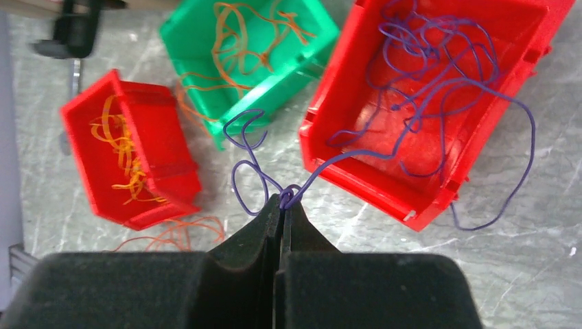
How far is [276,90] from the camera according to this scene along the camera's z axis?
0.872 feet

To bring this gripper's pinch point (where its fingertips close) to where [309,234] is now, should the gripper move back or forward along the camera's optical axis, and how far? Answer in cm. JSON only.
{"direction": "back", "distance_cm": 5.7}

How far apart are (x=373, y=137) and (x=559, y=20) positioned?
0.503 feet

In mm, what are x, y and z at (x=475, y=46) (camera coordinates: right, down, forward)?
(146, -94, 239)

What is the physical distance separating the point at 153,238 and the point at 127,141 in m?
0.150

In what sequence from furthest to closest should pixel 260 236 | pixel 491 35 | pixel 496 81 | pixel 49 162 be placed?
pixel 49 162, pixel 491 35, pixel 496 81, pixel 260 236

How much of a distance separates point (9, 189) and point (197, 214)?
1.636 feet

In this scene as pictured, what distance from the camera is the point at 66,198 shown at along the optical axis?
52.8 cm

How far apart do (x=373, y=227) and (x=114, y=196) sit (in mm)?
329

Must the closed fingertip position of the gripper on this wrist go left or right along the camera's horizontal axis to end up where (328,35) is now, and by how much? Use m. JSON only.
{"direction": "right", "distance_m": 0.029}

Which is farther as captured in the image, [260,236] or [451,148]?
[451,148]

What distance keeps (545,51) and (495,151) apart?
0.099 meters

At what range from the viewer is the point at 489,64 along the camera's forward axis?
0.237m

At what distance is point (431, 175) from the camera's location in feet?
0.846

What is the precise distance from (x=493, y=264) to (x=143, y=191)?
0.425 meters

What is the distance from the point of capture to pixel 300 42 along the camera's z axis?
306mm

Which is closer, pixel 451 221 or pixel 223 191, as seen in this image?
pixel 451 221

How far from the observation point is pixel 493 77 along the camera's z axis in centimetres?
22.7

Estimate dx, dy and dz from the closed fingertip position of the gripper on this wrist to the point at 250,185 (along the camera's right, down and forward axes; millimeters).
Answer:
(-49, 8, 209)

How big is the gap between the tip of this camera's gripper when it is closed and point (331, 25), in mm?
140

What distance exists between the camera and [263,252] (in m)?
0.076

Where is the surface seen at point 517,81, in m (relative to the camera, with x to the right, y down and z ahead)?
(0.132, -0.049, 0.176)

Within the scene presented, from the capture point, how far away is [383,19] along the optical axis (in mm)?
243

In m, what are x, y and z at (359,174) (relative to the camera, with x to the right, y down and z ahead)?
(0.057, 0.010, 0.266)

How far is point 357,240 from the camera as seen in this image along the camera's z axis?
311 millimetres

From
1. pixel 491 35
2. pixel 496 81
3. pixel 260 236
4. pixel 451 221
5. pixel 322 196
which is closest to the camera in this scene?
pixel 260 236

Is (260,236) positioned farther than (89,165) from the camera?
No
